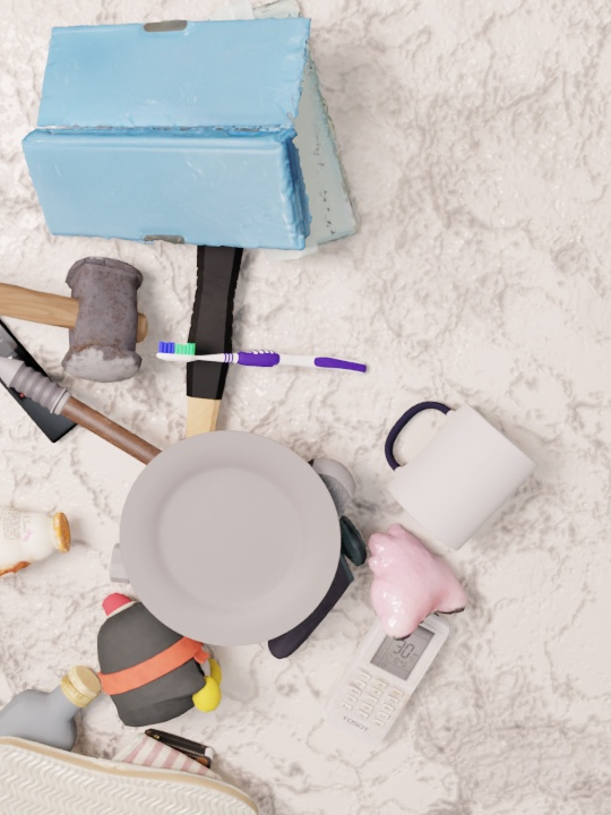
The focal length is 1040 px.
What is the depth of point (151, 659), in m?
0.858
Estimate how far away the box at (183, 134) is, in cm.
78.5
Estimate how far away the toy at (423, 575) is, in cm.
88.9
